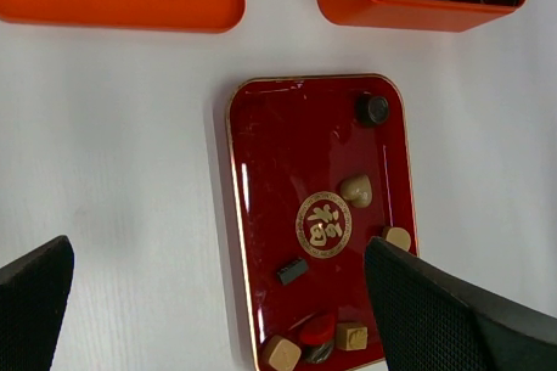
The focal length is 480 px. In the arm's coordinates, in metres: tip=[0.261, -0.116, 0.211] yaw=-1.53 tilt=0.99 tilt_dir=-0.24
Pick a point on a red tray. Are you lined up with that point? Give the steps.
Red tray: at (296, 136)
Where the gripper would land if it went straight down: (111, 232)
Offset right in the image ≈ 0.145 m
Offset up in the image ≈ 0.074 m
Image right, in the arm's axes = (cos(yaw), sin(yaw)) = (cos(-1.53), sin(-1.53)) = (0.041, -0.999)
Image up, in the arm's axes = (-sin(yaw), cos(yaw)) = (0.999, 0.041)
Move = offset right × image right + offset up × image up = 0.145 × (0.041, -0.999) + 0.074 × (0.999, 0.041) = (0.080, -0.142) m
New position = tip + move = (0.261, -0.116) + (0.080, -0.142) = (0.341, -0.258) m
Distance to move = √(0.080² + (-0.142)²) = 0.163 m
Lined up (within 0.02 m)? 0.163 ≥ 0.02, so no
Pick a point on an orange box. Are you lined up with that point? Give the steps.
Orange box: at (350, 0)
Where the gripper would land if it went straight down: (111, 232)
Offset right in the image ≈ 0.174 m
Offset up in the image ≈ 0.178 m
Image right, in the arm's axes = (cos(yaw), sin(yaw)) = (cos(-1.53), sin(-1.53)) = (0.041, -0.999)
Image up, in the arm's axes = (-sin(yaw), cos(yaw)) = (0.999, 0.041)
Move = offset right × image right + offset up × image up = 0.174 × (0.041, -0.999) + 0.178 × (0.999, 0.041) = (0.185, -0.167) m
New position = tip + move = (0.261, -0.116) + (0.185, -0.167) = (0.446, -0.283) m
Distance to move = √(0.185² + (-0.167)²) = 0.249 m
Lined up (within 0.02 m)? 0.249 ≥ 0.02, so no
